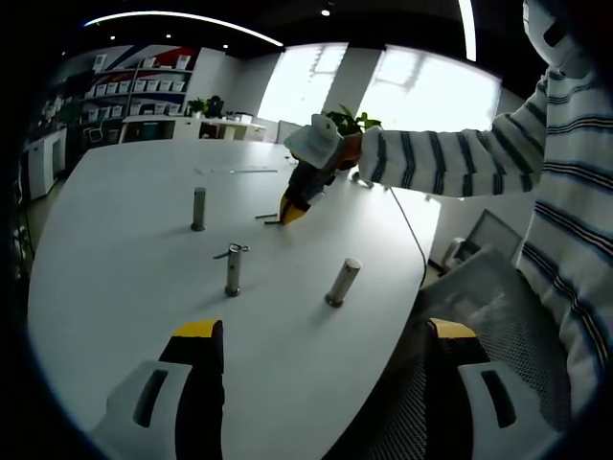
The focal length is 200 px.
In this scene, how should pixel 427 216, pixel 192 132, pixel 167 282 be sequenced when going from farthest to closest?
pixel 192 132, pixel 427 216, pixel 167 282

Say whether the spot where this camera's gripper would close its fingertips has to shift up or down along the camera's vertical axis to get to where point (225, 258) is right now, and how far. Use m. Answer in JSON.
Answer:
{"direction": "up", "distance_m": 0.027}

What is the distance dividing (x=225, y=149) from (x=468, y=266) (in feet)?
3.147

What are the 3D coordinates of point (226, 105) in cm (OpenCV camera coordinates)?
(-248.5, -339.9, 414.2)

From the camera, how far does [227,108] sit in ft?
13.575

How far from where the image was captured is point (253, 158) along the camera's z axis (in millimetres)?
762

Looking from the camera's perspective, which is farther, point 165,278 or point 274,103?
point 274,103

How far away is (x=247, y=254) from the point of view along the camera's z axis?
27.6 cm

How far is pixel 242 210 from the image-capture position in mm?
378

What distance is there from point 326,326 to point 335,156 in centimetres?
23.6

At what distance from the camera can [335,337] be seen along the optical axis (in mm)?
206

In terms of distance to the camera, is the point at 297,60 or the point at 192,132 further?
the point at 297,60

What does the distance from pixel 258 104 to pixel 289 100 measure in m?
0.920

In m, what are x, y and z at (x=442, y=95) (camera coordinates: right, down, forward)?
(1.528, -1.765, 1.775)

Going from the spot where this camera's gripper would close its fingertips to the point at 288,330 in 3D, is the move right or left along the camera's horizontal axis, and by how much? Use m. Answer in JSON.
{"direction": "left", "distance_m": 0.037}

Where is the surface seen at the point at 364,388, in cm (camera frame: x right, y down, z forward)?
(4.3, 15.3, 15.7)

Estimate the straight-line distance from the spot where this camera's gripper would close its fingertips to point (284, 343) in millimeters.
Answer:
91

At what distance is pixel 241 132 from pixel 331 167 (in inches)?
126.51

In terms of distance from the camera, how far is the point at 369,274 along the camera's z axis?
336 millimetres

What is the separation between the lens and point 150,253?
0.652 feet

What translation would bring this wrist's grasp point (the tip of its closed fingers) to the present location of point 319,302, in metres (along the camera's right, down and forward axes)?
(-0.005, 0.026, 0.131)

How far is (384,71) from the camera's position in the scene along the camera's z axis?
6.828ft

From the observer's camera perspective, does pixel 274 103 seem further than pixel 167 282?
Yes

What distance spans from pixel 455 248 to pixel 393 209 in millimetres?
860

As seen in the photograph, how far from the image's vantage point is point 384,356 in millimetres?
199

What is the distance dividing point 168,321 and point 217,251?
130 mm

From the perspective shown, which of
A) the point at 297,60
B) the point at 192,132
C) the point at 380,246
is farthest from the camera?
the point at 297,60
